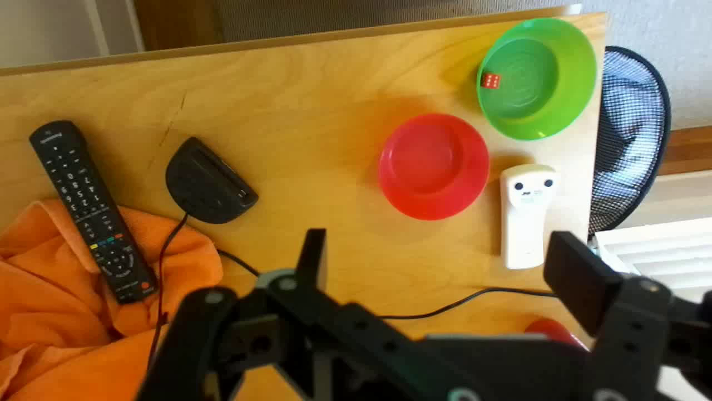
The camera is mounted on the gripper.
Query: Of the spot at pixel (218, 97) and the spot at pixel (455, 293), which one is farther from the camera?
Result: The spot at pixel (455, 293)
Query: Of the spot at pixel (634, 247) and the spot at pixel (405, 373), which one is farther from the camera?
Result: The spot at pixel (634, 247)
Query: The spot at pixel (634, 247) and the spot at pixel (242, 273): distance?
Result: Around 72.5 centimetres
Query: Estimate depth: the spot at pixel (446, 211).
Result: Around 46.8 centimetres
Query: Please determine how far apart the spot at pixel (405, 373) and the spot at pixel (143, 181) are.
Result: Around 49.1 centimetres
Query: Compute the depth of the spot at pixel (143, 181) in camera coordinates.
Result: Around 48.4 centimetres
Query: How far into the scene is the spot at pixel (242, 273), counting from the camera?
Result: Around 53.0 centimetres
